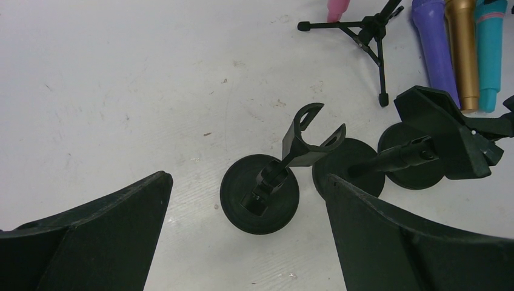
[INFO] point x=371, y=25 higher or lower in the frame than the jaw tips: higher
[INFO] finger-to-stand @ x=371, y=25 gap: 37 cm
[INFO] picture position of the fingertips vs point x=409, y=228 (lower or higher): higher
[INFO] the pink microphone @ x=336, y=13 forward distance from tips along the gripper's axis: 35 cm
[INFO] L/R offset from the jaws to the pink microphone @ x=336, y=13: right: 13 cm
